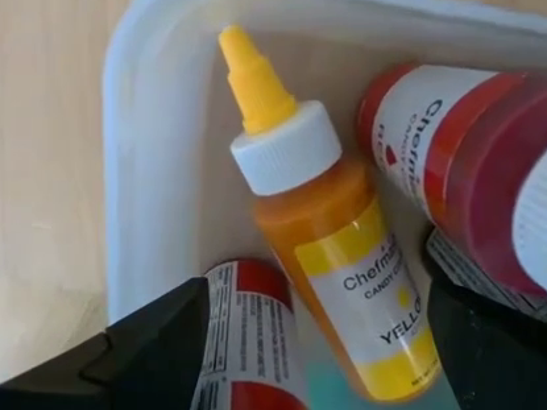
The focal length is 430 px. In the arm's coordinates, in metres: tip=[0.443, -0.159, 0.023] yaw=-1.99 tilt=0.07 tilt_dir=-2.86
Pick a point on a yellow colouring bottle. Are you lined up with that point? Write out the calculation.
Yellow colouring bottle: pixel (344, 260)
Spot straight below the gripper: (324, 297)
Gap right in the picture: about 0.005 m
Gap up in the picture: about 0.011 m
Picture right, in the arm's axes = (cos(yaw), sin(yaw)) = (cos(-1.99), sin(-1.99)) = (-0.407, -0.913)
Picture up, in the arm's axes = (-sin(yaw), cos(yaw)) = (0.913, -0.407)
Move = gap right * picture right + gap up * picture up = 0.005 * (-0.407, -0.913) + 0.011 * (0.913, -0.407) = (0.008, -0.009) m
New position = tip + move = (0.443, -0.159) + (0.008, -0.009) = (0.451, -0.168) m
Length of the move = sqrt(0.008^2 + (-0.009)^2) = 0.012 m
Lined up (within 0.02 m)? 0.012 < 0.02, so yes
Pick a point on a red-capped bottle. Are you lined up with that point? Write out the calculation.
Red-capped bottle: pixel (245, 347)
Spot straight below the gripper: (324, 297)
Gap right in the picture: about -0.020 m
Gap up in the picture: about -0.010 m
Picture right, in the arm's axes = (cos(yaw), sin(yaw)) = (cos(-1.99), sin(-1.99)) = (-0.407, -0.913)
Picture up, in the arm's axes = (-sin(yaw), cos(yaw)) = (0.913, -0.407)
Move = gap right * picture right + gap up * picture up = -0.020 * (-0.407, -0.913) + (-0.010) * (0.913, -0.407) = (-0.001, 0.022) m
New position = tip + move = (0.443, -0.159) + (-0.001, 0.022) = (0.442, -0.137) m
Length of the move = sqrt((-0.001)^2 + 0.022^2) = 0.022 m
Lined up (within 0.02 m)? 0.022 >= 0.02, so no
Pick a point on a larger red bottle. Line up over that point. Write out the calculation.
Larger red bottle: pixel (496, 123)
Spot straight below the gripper: (324, 297)
Gap right in the picture: about 0.022 m
Gap up in the picture: about 0.049 m
Picture right, in the arm's axes = (cos(yaw), sin(yaw)) = (cos(-1.99), sin(-1.99)) = (-0.407, -0.913)
Picture up, in the arm's axes = (-sin(yaw), cos(yaw)) = (0.913, -0.407)
Move = gap right * picture right + gap up * picture up = 0.022 * (-0.407, -0.913) + 0.049 * (0.913, -0.407) = (0.036, -0.040) m
New position = tip + move = (0.443, -0.159) + (0.036, -0.040) = (0.479, -0.199) m
Length of the move = sqrt(0.036^2 + (-0.040)^2) = 0.054 m
Lined up before the move (within 0.02 m)? 0.054 >= 0.02, so no
